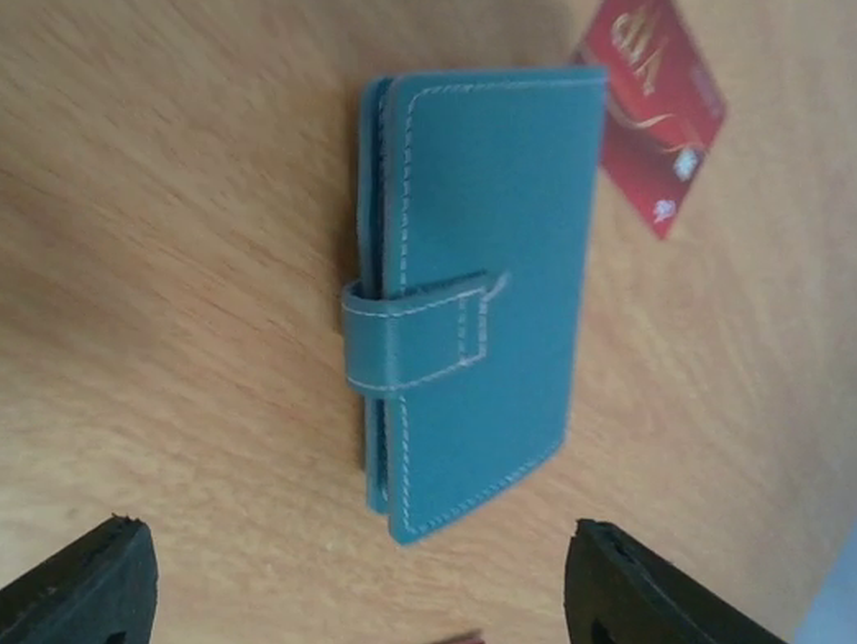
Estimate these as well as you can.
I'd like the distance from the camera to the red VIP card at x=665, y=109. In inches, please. 8.1
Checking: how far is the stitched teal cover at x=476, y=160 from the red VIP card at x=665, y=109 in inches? 4.4
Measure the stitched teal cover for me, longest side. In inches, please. 4.1
